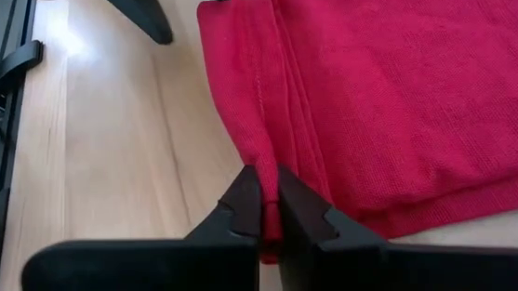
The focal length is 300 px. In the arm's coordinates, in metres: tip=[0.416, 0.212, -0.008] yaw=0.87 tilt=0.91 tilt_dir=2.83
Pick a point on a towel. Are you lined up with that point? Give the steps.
Towel: pixel (372, 63)
Spot straight below the gripper: (275, 179)
Error right in the image ≈ 0.042 m
Error up in the image ≈ 0.042 m
Image right, in the arm's axes = (cos(yaw), sin(yaw)) = (cos(0.87), sin(0.87)) = (0.645, 0.764)
Image up, in the arm's axes = (-sin(yaw), cos(yaw)) = (-0.764, 0.645)
Move = error right × image right + error up × image up = 0.042 × (0.645, 0.764) + 0.042 × (-0.764, 0.645) = (-0.005, 0.059) m
Goal = tip + move = (0.416, 0.212) + (-0.005, 0.059) = (0.411, 0.271) m
Length of the move = √((-0.005)² + 0.059²) = 0.059 m
Lined up (within 0.02 m)? 0.059 ≥ 0.02, so no
